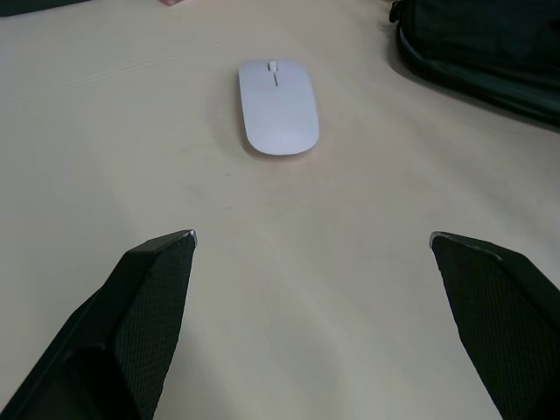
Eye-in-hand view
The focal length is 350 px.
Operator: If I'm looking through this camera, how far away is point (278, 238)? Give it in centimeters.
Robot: ~20.0 cm.
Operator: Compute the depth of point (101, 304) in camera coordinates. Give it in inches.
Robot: ~2.4 in.
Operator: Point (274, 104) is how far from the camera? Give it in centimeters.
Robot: ~25.9 cm.
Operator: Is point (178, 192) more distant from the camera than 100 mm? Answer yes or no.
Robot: Yes.
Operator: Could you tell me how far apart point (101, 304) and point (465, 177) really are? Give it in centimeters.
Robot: ~24.2 cm.
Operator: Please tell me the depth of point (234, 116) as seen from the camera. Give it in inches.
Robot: ~10.2 in.
